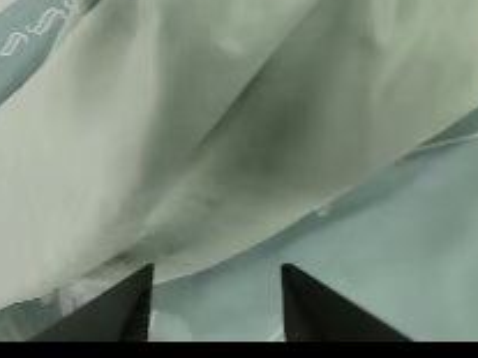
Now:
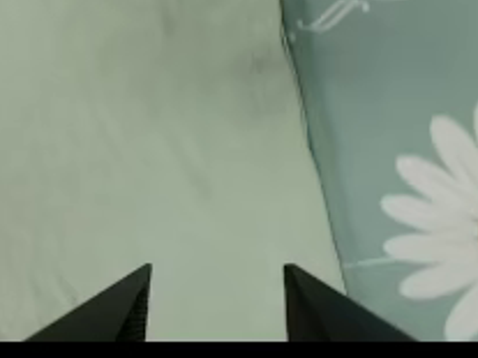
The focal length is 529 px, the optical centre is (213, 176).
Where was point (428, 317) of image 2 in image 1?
out of view
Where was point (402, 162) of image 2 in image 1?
out of view
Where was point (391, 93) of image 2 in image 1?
out of view
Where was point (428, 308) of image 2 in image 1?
out of view
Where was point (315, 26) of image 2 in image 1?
out of view
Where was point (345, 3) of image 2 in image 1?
out of view
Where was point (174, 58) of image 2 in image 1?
out of view
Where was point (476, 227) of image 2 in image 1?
out of view
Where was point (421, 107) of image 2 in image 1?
out of view
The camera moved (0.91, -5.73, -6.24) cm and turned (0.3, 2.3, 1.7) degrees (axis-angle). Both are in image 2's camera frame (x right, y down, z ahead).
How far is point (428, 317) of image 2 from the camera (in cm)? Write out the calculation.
Match in image 1: out of view, so can't triangulate
Depth ≈ 24.9 cm
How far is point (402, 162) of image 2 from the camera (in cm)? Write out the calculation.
Match in image 1: out of view, so can't triangulate
Depth ≈ 23.4 cm
